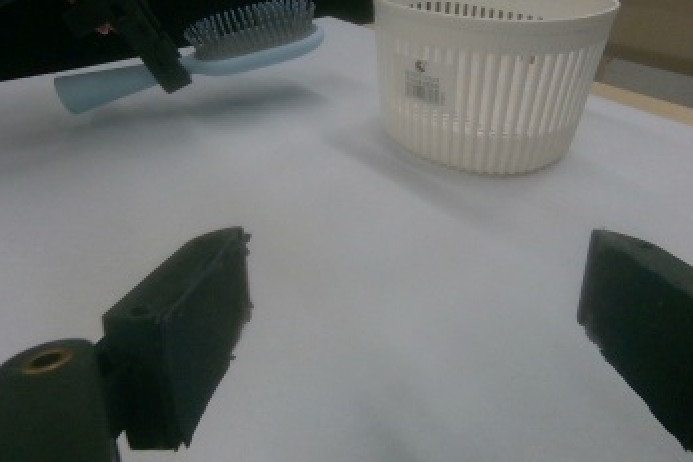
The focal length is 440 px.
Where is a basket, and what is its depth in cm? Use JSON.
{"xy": [495, 77], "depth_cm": 25.9}
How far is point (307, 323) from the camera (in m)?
0.204
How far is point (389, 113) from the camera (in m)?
0.320
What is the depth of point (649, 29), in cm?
144.7
